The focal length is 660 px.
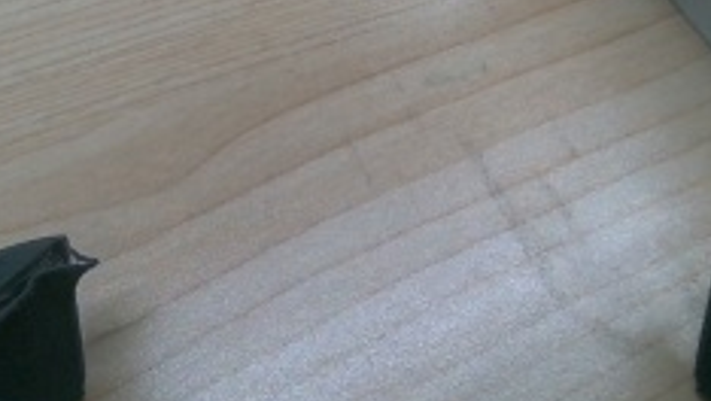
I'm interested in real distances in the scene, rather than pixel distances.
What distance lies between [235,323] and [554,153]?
0.063 meters

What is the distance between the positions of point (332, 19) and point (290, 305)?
6.0 centimetres

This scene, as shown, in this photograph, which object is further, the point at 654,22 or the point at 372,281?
the point at 654,22

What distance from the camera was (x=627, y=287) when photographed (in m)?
0.108

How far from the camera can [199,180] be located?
114 millimetres

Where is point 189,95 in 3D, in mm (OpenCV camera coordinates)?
(-31, -20, 122)

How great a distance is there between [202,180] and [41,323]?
44mm

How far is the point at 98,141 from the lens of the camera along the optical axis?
11.7cm

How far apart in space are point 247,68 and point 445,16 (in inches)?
1.59

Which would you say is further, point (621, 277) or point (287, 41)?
point (287, 41)

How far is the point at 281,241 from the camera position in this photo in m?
0.109

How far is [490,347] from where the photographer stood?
0.335ft

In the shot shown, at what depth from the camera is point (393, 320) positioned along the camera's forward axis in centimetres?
10.4

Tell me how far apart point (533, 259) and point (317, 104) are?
0.047 m

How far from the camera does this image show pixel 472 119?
4.79 inches

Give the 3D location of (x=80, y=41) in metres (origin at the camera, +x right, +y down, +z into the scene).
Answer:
(-0.054, -0.031, 0.128)

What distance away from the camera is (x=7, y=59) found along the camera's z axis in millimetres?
125

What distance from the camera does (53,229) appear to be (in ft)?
0.357

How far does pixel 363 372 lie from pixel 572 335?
1.31 inches

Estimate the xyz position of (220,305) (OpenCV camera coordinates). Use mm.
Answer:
(-22, 17, 104)
